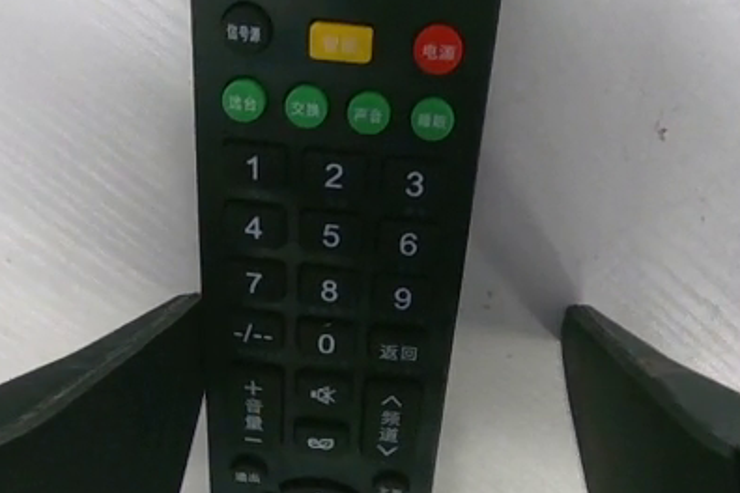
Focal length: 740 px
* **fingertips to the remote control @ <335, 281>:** 2 cm.
